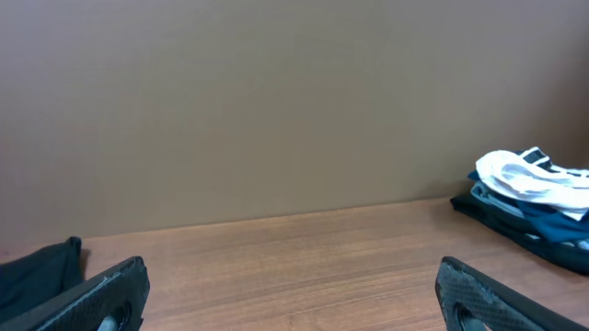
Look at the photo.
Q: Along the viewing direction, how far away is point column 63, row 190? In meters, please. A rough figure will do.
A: 0.56 m
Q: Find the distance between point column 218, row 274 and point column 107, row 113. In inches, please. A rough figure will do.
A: 13 in
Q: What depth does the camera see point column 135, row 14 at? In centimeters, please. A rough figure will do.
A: 48 cm
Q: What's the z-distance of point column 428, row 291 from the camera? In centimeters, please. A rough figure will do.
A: 45 cm
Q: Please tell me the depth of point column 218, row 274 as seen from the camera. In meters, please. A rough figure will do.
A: 0.49 m
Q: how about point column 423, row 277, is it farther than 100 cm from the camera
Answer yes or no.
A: No
